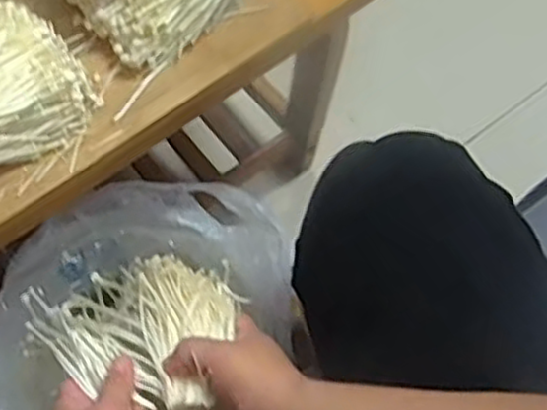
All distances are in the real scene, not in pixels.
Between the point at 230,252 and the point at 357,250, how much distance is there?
0.690 feet

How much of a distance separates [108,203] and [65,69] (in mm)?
244

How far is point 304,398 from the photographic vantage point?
1.476 ft

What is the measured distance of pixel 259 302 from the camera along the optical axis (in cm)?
67.7

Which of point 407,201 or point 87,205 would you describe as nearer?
point 407,201

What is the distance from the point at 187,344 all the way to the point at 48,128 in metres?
0.179

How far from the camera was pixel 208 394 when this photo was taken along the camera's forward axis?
503 millimetres

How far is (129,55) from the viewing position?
20.11 inches

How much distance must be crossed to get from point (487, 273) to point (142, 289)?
0.809 ft

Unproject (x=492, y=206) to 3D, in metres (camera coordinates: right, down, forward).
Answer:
(0.136, -0.001, 0.490)

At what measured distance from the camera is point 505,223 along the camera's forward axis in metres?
0.488

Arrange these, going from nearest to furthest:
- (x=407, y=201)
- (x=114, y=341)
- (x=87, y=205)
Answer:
1. (x=407, y=201)
2. (x=114, y=341)
3. (x=87, y=205)

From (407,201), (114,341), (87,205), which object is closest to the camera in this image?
(407,201)

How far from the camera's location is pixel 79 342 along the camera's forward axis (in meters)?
0.529

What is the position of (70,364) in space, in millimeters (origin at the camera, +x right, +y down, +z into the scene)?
(-147, 115, 520)

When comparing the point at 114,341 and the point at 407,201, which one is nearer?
the point at 407,201

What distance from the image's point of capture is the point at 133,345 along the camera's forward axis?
0.541 metres

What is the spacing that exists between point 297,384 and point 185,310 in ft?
0.378

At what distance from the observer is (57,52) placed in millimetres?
488

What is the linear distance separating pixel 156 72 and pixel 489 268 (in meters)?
0.260

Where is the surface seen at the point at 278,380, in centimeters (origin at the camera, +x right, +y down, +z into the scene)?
(0.1, 10.9, 47.0)

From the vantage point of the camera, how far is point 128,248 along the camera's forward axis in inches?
26.59
